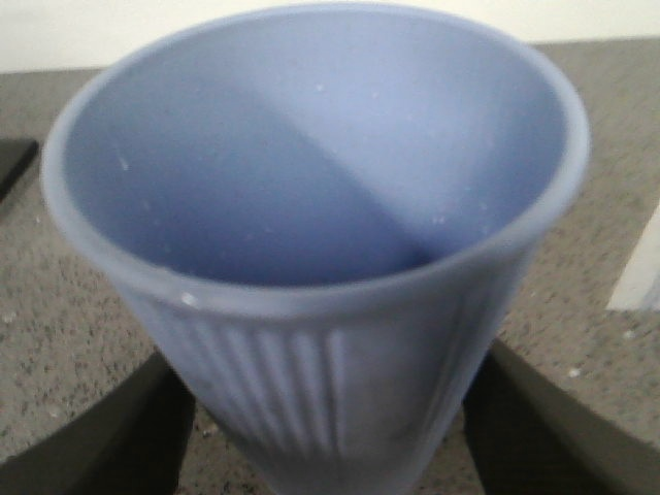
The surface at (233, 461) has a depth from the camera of 94 mm.
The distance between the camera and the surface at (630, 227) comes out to 241 mm.
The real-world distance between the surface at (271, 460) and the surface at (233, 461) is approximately 8 mm.
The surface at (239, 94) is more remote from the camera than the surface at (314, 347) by 50 mm.
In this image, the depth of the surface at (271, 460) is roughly 97 mm.
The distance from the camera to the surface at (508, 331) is 209 mm.
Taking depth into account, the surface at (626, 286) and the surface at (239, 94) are 189 mm apart.
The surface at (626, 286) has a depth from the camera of 219 mm.
